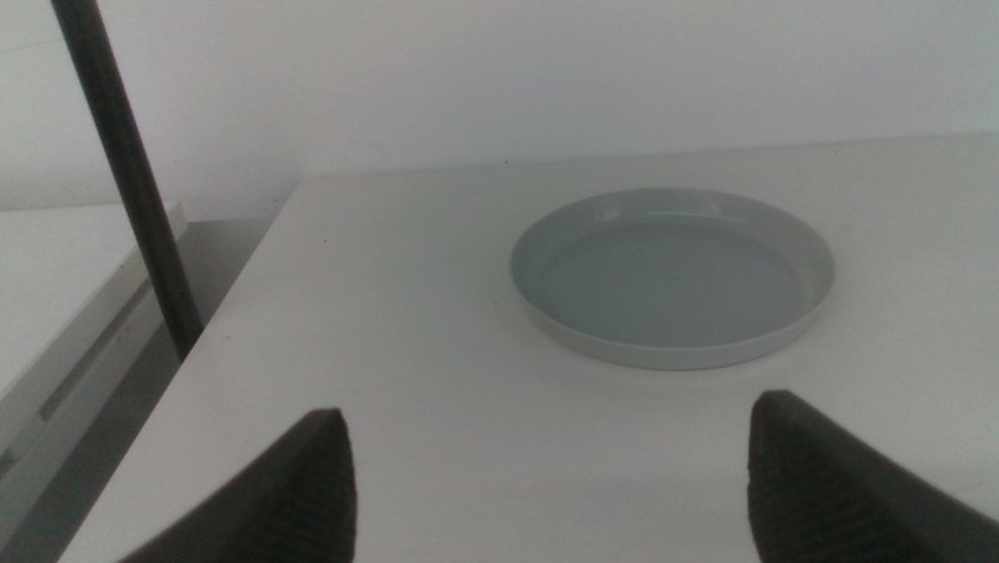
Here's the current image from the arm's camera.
1. What distance along the pointing axis separates the jaws from the dark upright post seen at (x=120, y=145) in m? Round it.
0.29 meters
2. Relative to my gripper, is the dark upright post seen at (x=120, y=145) on the left or the right?
Left
